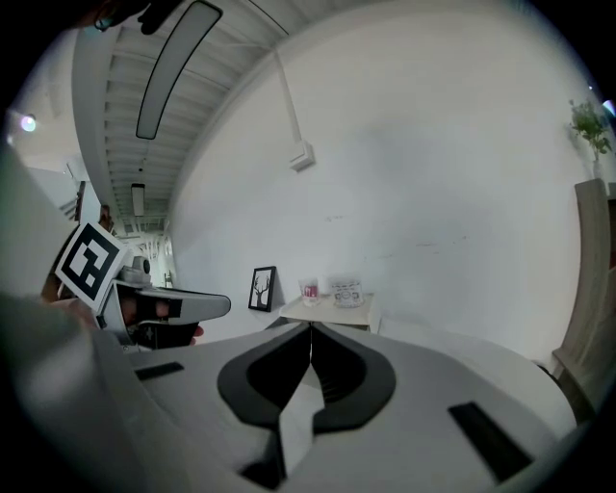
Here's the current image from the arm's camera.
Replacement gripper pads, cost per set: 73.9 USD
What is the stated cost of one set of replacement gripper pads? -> The stated cost of one set is 73.9 USD.
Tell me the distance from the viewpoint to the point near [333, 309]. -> 346 millimeters
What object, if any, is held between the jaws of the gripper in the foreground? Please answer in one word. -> Nothing
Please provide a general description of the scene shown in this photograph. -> The photograph is a wide-angle view of an indoor space with a large white wall and long light fixtures on the ceiling. Two small items stand on a pale surface against the wall, near a framed picture, and a green plant is visible at the right. Part of a gripper occupies the foreground, and a square black-and-white marker appears at the left.
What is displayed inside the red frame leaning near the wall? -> The frame is black; it displays antlers or branches.
